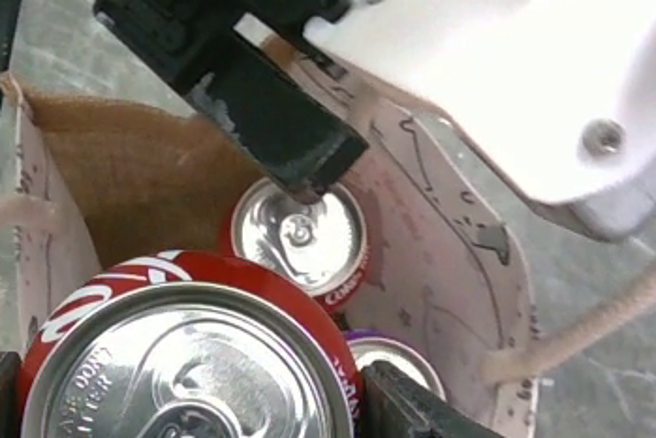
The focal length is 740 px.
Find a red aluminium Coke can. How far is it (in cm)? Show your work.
Location: (188, 382)
Endpoints: (23, 432), (354, 432)
Span in the image = 354 - 23 = 331 px
Physical span ≈ 5.5 cm
Distance from the camera = focal length * physical span / span in the image = 740 * 5.5 / 331 = 12.3 cm
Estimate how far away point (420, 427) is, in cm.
10.4
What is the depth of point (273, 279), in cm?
13.3
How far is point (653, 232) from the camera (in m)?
0.42
